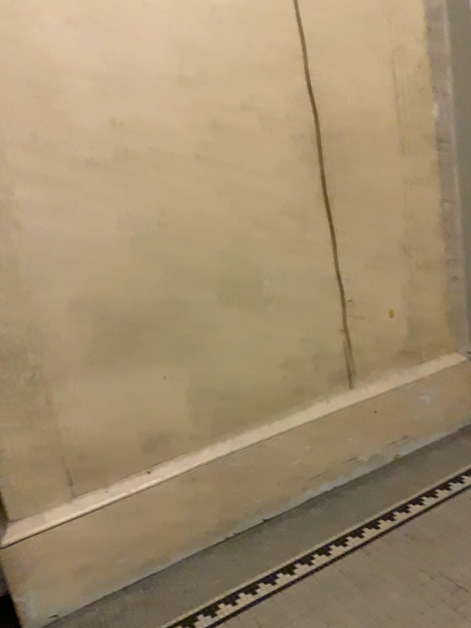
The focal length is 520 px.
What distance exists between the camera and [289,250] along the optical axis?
219cm

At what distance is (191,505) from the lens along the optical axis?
2.08 m

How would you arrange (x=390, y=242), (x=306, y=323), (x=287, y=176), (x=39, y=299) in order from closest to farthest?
(x=39, y=299)
(x=287, y=176)
(x=306, y=323)
(x=390, y=242)

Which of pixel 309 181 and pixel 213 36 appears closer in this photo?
pixel 213 36

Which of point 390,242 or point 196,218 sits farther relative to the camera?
point 390,242

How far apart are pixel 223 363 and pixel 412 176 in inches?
49.5

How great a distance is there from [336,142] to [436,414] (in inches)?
56.6

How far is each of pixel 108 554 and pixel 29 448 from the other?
509mm

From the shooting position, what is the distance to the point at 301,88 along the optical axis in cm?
211

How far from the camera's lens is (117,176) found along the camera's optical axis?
71.9 inches

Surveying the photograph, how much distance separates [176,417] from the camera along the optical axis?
81.2 inches

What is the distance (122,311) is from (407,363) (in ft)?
4.77

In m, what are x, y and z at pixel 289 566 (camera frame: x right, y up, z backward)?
(0.20, -0.95, -1.92)

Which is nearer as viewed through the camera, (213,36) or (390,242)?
(213,36)

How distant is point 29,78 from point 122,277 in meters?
0.70

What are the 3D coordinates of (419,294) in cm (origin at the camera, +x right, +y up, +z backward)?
(91, 6, -257)

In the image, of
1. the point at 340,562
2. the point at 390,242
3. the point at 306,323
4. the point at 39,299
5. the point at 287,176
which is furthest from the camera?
the point at 390,242

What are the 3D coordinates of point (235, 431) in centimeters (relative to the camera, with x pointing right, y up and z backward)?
(0, -53, -220)

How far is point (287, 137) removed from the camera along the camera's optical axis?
2111 millimetres

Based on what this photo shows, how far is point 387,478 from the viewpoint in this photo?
236 cm

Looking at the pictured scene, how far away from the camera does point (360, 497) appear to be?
2246 millimetres

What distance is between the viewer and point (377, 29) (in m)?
2.23

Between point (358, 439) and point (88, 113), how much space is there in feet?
5.89
